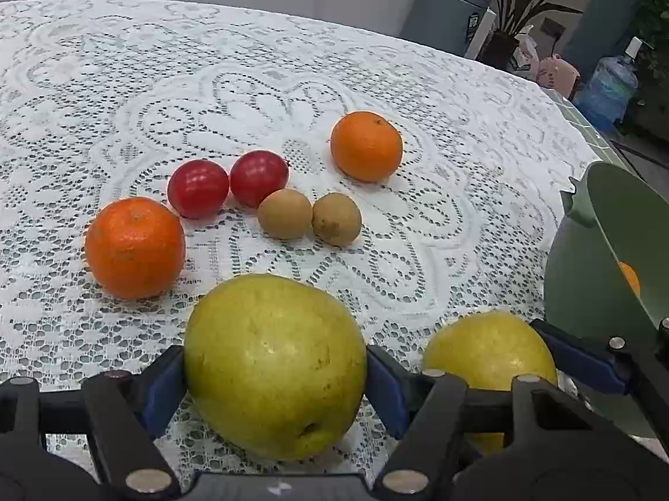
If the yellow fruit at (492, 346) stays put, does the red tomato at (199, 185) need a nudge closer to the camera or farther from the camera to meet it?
Closer
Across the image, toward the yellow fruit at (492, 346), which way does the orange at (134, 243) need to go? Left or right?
Right
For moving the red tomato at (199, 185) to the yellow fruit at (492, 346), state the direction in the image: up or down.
Down
